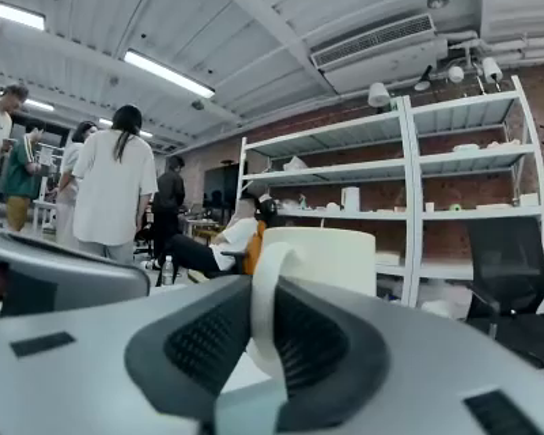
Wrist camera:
Q: Next: pixel x=78, y=103 or pixel x=123, y=71, which is closer to the camera?
a) pixel x=123, y=71 b) pixel x=78, y=103
A: a
Q: Pixel x=340, y=31 nearer to the lens than pixel x=271, y=188?
a) No b) Yes
A: b
Q: How far back from the lens is pixel x=182, y=48?
a) 3.6 meters b) 6.7 meters c) 1.9 meters
A: c
Q: Distance to pixel x=121, y=102 exceeds distance to pixel x=218, y=41 by how much?
a) 1.4 meters b) 2.2 meters c) 3.3 meters
A: a
